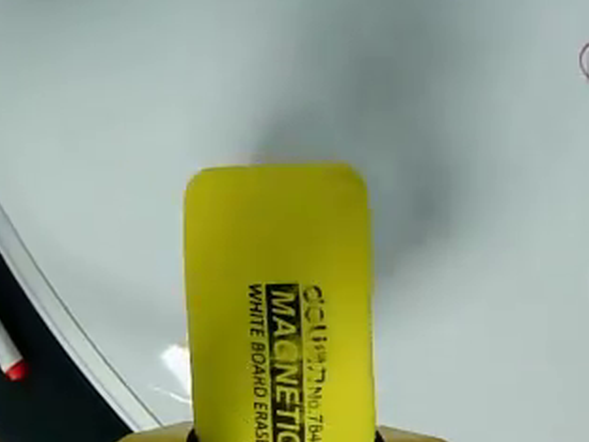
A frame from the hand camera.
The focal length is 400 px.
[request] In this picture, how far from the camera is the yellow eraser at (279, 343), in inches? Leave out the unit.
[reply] 3
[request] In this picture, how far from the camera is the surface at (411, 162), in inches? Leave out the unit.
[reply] 7
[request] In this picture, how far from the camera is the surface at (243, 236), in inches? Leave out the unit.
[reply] 4
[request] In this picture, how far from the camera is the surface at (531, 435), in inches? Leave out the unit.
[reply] 8
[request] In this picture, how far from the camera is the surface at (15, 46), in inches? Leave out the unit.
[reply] 7
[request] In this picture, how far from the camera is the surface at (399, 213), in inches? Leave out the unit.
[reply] 7
